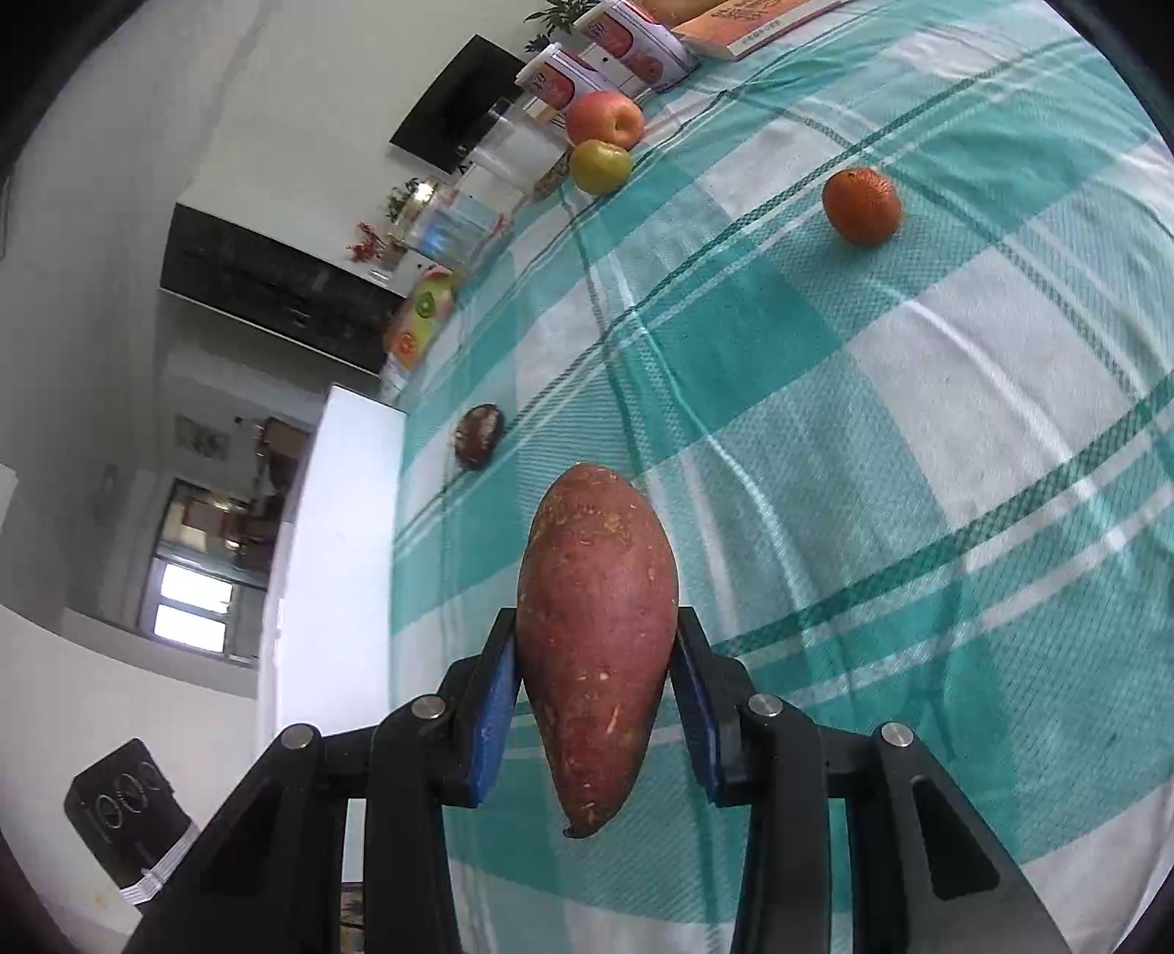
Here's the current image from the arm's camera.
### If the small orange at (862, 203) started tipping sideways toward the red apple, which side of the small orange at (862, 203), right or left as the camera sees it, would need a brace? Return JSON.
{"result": "left"}

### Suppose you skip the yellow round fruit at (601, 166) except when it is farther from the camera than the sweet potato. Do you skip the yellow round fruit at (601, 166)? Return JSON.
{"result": "no"}

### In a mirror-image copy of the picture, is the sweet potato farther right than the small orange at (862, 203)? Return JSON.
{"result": "yes"}

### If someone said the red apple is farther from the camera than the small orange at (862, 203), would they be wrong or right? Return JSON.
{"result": "right"}

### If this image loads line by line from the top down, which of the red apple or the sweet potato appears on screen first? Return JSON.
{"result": "the red apple"}

